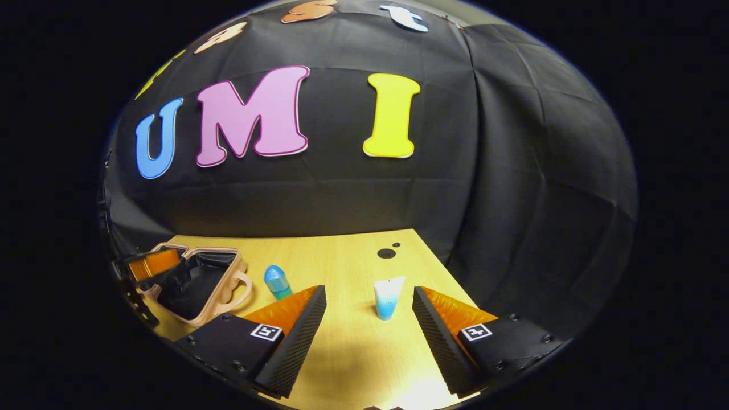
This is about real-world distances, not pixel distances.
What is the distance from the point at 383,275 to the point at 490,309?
562 millimetres

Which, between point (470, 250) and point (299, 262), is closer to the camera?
point (299, 262)

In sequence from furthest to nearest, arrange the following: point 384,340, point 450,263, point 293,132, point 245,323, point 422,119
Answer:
point 450,263
point 422,119
point 293,132
point 384,340
point 245,323

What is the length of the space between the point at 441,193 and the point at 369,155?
1.047 ft

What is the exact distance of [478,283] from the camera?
59.0 centimetres

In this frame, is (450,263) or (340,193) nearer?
(340,193)

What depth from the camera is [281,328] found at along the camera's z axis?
7.3cm

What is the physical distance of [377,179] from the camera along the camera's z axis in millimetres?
552

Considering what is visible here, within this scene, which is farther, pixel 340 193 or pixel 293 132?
pixel 340 193

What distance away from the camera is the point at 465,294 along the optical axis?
1.117 ft

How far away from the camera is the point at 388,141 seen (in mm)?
497

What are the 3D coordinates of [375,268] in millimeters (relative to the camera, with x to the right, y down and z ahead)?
(27, 178, 469)

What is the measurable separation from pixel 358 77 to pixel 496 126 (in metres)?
0.522

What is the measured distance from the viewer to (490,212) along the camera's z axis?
562 millimetres

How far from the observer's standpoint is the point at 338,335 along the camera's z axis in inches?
10.30

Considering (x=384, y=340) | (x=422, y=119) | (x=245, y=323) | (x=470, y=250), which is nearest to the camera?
(x=245, y=323)

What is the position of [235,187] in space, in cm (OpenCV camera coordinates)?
(-39.6, -7.9, 45.1)

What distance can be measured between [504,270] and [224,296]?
866mm

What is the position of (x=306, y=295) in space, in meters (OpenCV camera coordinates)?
(-0.046, 0.075, 0.123)

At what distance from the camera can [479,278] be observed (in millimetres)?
592

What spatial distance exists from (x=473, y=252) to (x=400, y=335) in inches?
20.86

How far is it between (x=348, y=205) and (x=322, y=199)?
89mm

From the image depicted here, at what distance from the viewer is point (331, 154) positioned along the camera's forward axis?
479 millimetres
